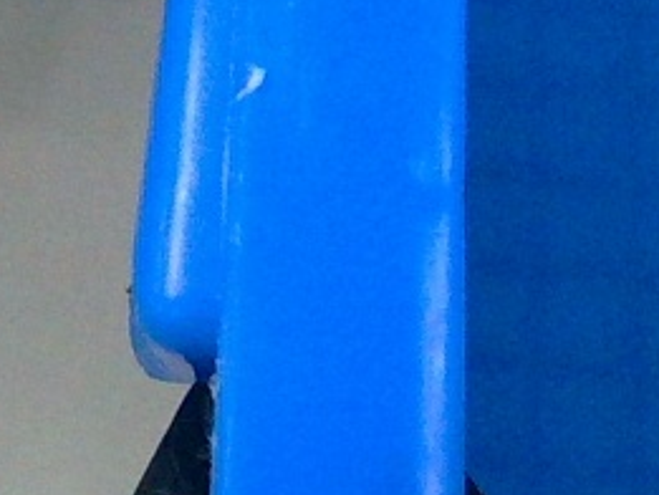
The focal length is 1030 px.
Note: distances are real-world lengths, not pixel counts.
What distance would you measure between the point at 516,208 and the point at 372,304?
0.573 feet

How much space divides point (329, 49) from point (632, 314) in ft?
0.586

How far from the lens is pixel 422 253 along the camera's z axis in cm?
6.7

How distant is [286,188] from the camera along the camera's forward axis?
6.7cm

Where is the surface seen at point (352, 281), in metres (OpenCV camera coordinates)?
(0.001, 0.002, 0.067)

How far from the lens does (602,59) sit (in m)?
0.243

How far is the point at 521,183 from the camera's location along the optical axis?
238mm

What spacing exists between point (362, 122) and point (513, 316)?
16.7cm

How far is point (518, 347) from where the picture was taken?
0.228 meters

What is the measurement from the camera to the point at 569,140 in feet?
0.787

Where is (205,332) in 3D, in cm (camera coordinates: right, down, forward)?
(-0.8, 0.6, 6.9)

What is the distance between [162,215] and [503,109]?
181mm

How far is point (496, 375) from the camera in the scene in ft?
0.746

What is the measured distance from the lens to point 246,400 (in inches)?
2.59

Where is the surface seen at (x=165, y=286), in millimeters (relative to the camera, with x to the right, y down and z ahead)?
(-11, 3, 68)

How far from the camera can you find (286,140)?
0.067m

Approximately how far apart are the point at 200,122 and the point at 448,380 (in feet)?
0.076
